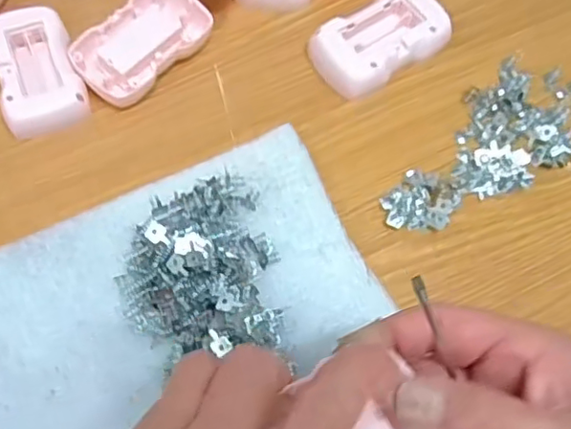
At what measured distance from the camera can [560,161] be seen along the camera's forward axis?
0.393 m

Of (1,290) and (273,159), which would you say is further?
(273,159)

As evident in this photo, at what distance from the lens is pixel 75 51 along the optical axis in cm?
37.7

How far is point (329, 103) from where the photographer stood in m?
0.399

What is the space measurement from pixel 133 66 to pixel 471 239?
0.762 ft

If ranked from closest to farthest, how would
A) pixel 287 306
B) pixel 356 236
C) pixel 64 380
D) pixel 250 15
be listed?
pixel 64 380 → pixel 287 306 → pixel 356 236 → pixel 250 15

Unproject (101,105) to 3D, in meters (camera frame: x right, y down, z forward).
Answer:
(-0.117, -0.066, 0.370)

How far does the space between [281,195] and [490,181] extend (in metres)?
0.129

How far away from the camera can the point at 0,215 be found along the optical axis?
0.341 metres

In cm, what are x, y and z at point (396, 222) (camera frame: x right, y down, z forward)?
(6.3, 0.7, 35.6)

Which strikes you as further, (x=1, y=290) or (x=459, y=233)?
(x=459, y=233)

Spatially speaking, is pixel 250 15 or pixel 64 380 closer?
pixel 64 380

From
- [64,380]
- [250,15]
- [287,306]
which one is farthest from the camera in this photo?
[250,15]

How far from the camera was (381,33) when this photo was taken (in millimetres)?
418

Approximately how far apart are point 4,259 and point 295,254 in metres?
0.165

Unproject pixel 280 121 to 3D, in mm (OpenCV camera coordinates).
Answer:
(-6, -56, 387)

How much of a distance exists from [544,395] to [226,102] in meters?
0.258

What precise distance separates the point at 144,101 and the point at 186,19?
0.064m

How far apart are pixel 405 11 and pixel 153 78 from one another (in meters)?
0.171

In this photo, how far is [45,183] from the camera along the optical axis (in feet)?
1.148

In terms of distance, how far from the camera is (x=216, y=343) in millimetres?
287

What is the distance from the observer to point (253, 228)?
0.335 meters

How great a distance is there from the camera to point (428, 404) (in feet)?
0.671
